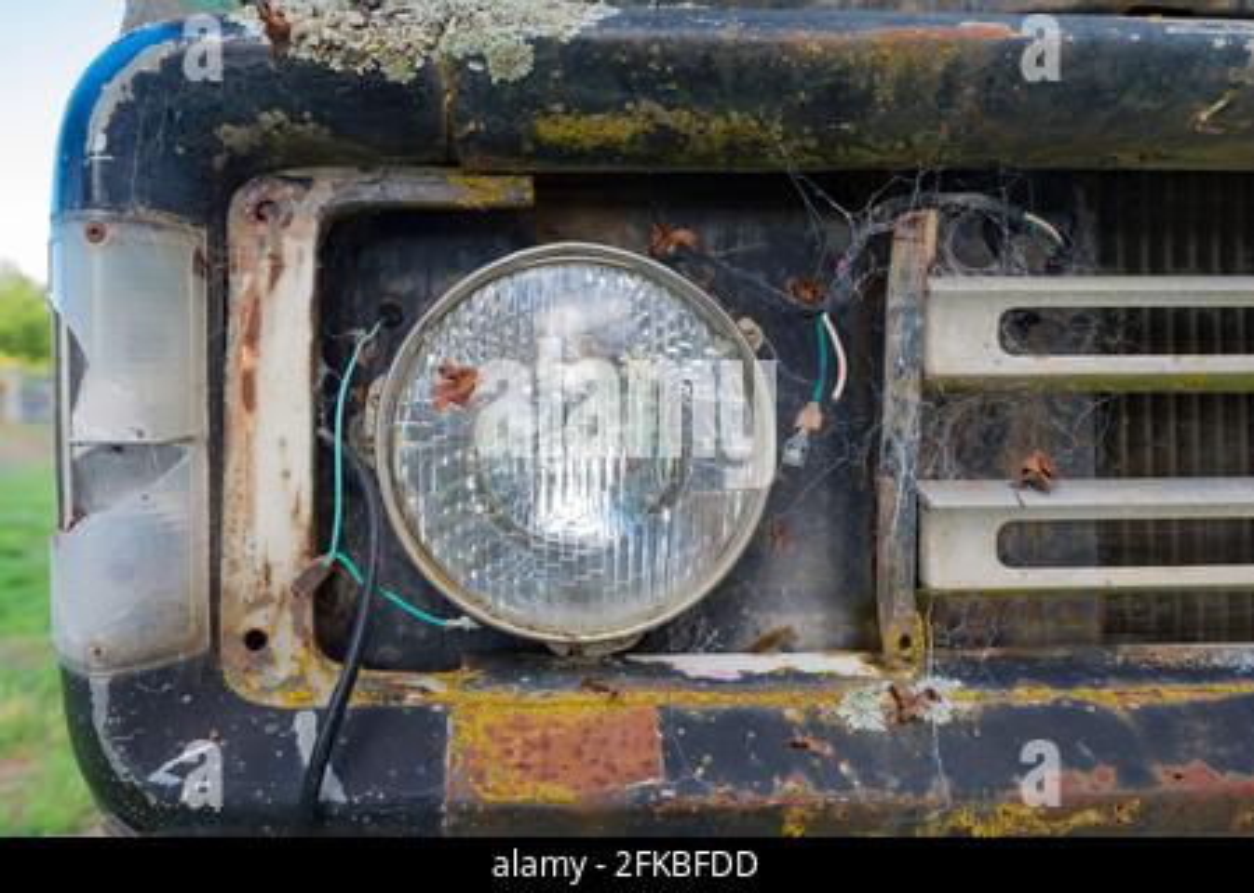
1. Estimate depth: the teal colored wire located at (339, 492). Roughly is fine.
~77 centimetres
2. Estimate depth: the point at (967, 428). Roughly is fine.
~82 centimetres
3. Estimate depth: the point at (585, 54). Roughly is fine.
~73 centimetres
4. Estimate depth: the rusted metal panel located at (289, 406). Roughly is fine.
~76 centimetres
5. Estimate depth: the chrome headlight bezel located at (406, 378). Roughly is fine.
~75 centimetres
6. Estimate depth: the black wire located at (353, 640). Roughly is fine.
~74 centimetres
